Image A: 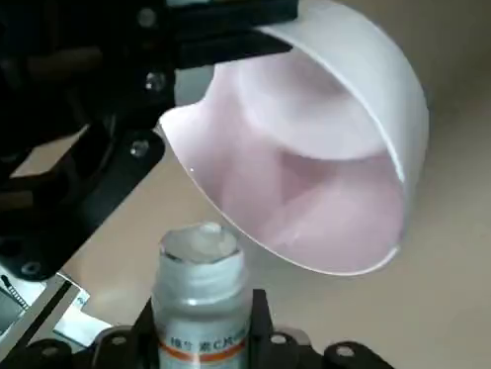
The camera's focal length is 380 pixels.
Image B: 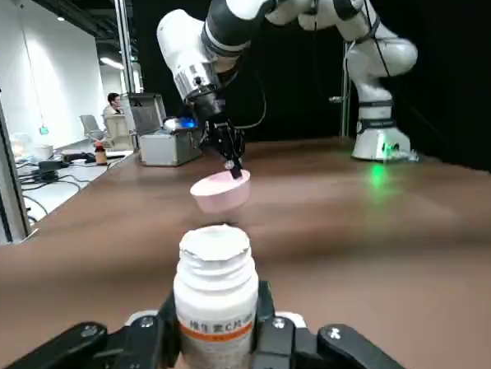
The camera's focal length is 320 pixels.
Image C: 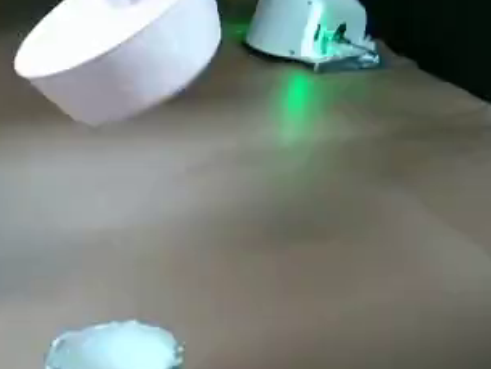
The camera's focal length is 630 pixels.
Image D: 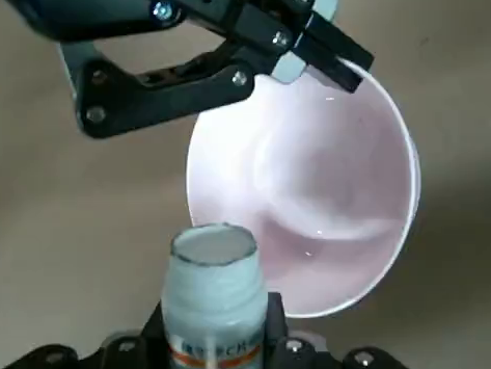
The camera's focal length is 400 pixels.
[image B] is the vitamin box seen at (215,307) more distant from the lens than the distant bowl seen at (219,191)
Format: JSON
{"value": false}
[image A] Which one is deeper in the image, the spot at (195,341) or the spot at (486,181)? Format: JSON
{"value": "spot at (486,181)"}
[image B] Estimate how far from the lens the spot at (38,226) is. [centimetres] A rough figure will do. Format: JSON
{"value_cm": 65}
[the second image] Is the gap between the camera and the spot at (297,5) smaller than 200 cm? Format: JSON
{"value": true}
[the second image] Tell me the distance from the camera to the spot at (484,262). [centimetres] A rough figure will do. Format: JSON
{"value_cm": 43}
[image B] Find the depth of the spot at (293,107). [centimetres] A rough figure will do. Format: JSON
{"value_cm": 176}
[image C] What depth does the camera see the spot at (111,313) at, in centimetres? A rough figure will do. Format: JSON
{"value_cm": 49}
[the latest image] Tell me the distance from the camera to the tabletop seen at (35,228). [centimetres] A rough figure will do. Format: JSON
{"value_cm": 42}
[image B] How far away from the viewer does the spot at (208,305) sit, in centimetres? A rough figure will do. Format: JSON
{"value_cm": 11}
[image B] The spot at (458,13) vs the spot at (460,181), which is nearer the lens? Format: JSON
{"value": "spot at (460,181)"}
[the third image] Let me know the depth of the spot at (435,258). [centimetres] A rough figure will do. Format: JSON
{"value_cm": 63}
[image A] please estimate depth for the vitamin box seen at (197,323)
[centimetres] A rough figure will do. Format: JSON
{"value_cm": 11}
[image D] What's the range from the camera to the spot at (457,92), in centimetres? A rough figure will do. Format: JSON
{"value_cm": 40}
